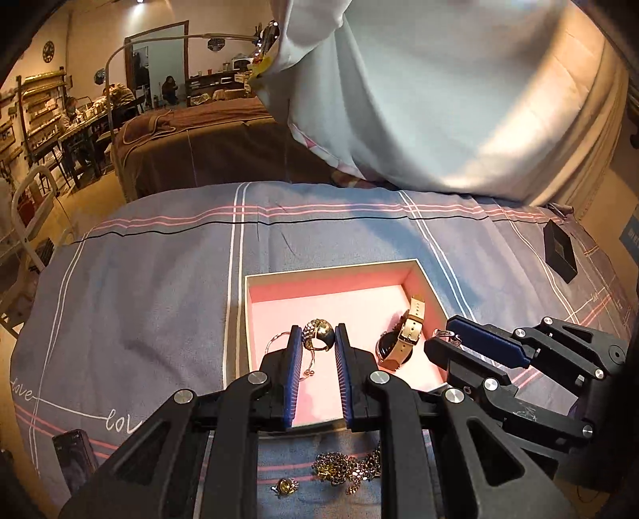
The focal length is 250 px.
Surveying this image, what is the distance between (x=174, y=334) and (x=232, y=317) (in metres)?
0.071

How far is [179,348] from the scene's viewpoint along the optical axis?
22.1cm

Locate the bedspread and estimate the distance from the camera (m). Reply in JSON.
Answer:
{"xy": [140, 304], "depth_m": 0.244}

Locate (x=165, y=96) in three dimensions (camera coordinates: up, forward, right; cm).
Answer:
(328.0, 309.2, -293.9)

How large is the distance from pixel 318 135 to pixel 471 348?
465 mm

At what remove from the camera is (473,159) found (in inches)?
16.25

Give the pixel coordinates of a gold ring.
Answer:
[318,334]

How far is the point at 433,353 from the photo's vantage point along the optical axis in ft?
0.393

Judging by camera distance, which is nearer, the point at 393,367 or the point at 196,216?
the point at 393,367

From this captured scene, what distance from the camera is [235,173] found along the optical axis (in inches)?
38.06

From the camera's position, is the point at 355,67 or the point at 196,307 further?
the point at 355,67

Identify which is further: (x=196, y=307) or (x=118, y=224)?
(x=118, y=224)

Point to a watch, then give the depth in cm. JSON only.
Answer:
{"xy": [403, 339], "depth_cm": 20.7}

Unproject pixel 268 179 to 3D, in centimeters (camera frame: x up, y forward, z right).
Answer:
(40.5, 104.2, -22.8)

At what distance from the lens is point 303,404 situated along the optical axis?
0.673 ft

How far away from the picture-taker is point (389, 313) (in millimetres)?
281

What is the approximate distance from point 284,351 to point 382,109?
45.1cm

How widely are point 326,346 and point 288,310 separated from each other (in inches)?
6.14

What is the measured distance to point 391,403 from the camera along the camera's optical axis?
0.212 feet

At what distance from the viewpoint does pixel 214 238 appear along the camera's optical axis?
322 millimetres
